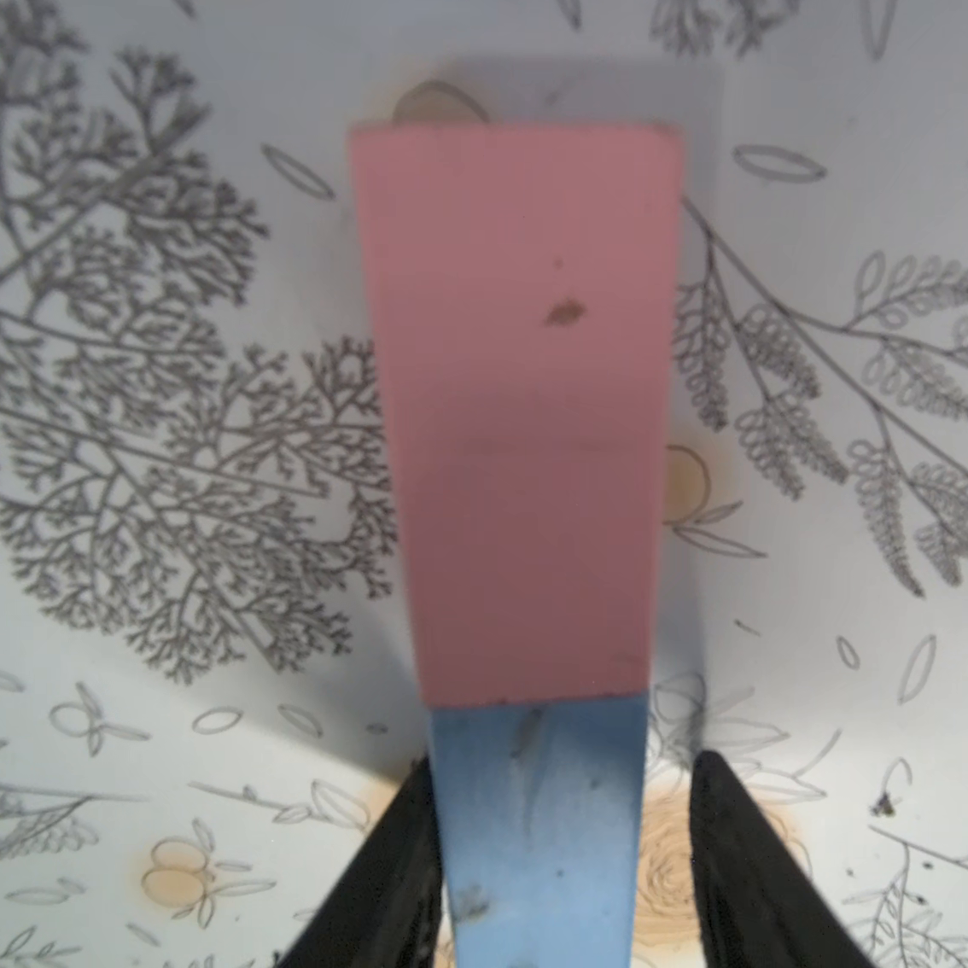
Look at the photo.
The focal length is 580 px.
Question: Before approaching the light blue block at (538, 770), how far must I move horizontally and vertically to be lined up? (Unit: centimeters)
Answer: left 0.3, up 1.9

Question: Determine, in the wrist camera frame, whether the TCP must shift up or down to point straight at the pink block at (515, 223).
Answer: up

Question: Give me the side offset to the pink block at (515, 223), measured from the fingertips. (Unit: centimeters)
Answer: left 0.4

